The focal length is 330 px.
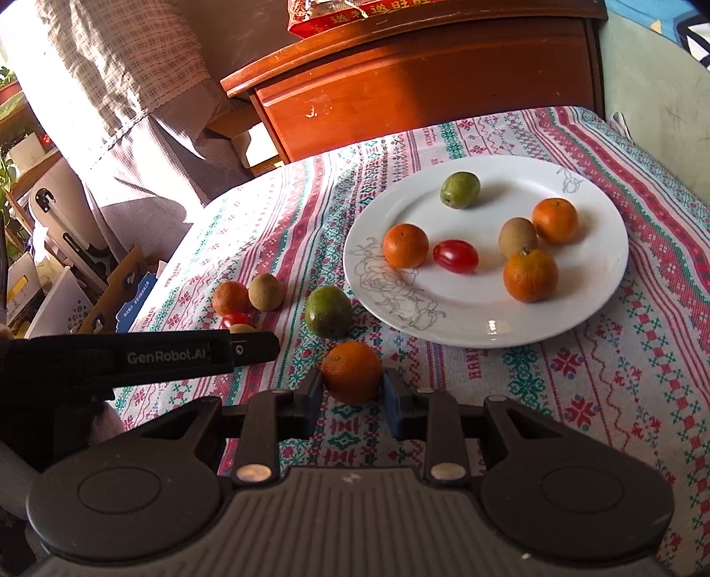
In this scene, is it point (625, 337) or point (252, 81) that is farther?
point (252, 81)

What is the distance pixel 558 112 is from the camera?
29.2 cm

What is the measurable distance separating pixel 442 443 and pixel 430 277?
5.94 inches

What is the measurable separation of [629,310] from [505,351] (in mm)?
84

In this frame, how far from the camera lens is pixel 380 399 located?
166 mm

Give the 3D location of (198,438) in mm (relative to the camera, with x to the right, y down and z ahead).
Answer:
(-35, 32, 65)

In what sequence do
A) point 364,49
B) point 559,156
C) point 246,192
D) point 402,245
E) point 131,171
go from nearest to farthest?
point 402,245 < point 559,156 < point 364,49 < point 246,192 < point 131,171

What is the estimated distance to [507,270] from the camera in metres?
0.16

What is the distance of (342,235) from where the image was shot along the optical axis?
278 millimetres

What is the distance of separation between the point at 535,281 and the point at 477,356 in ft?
0.16

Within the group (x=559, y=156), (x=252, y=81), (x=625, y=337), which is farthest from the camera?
(x=252, y=81)

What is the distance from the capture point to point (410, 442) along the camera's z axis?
0.474ft

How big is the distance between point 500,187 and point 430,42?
20.1 cm

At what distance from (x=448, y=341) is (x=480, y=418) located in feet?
0.26

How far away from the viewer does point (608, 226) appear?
166 millimetres

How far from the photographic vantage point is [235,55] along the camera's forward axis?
0.64 metres

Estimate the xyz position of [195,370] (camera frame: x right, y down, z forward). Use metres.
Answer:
(-0.064, 0.030, 0.125)

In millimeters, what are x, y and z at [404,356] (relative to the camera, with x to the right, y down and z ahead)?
(29, 31, 179)

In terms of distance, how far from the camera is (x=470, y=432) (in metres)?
0.09

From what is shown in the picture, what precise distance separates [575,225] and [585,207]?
38 mm

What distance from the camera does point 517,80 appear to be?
0.954 feet

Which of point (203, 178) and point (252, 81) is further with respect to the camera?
point (203, 178)
